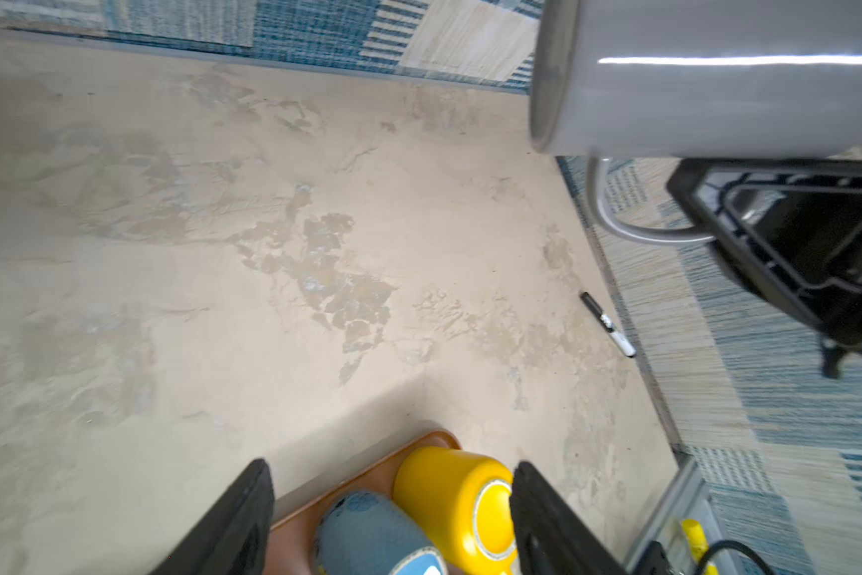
in camera coordinates (x forward, y left, z up), what is the position of the handle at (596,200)? use cm.

(16.6, -9.6, 4.1)

Starting at the gripper's fingertips, how far do you go along each camera axis (x forward, y left, z up) to get to the mug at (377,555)? Answer in cm as x, y, z.

(12.7, 1.6, -11.4)

